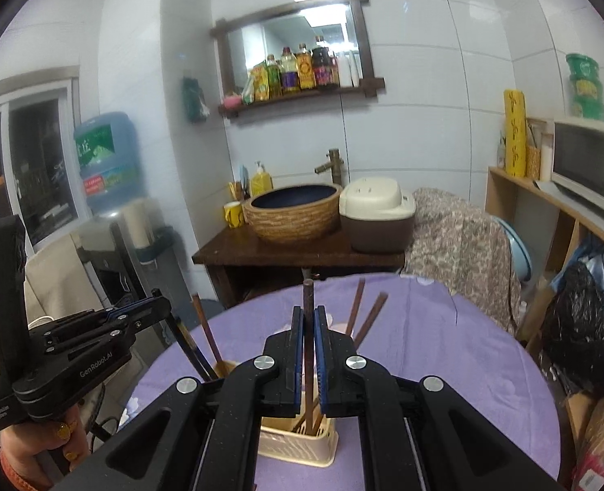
From the camera's point of view, is the holder seen at (299,443) or pixel (285,246) farther away? It would be pixel (285,246).
From the camera's point of view, is the brown chopstick seen at (308,313) or pixel (487,390) farther away? It would be pixel (487,390).
From the camera's point of view, is pixel (216,330) or pixel (327,232) farther away? It would be pixel (327,232).
From the camera's point of view, is pixel (491,134) or pixel (454,226) farther away? It would be pixel (491,134).
Pixel (146,331) is how far from the camera? Roughly 91.5 cm from the viewpoint.
Work out how far the brown chopstick seen at (308,313) is from the holder seen at (299,443). It's about 16.9 cm.
